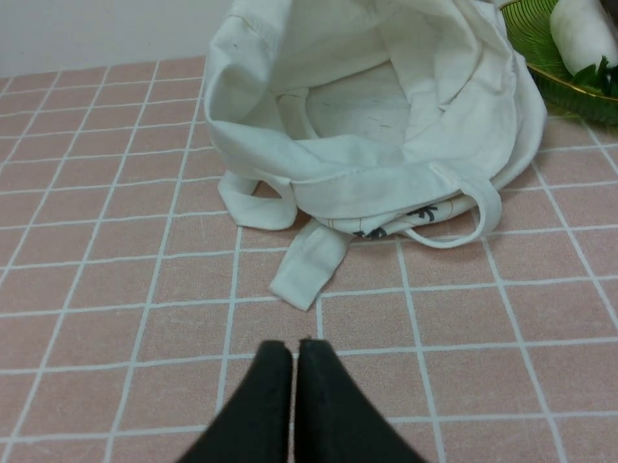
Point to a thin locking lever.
not in the image

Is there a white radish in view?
yes

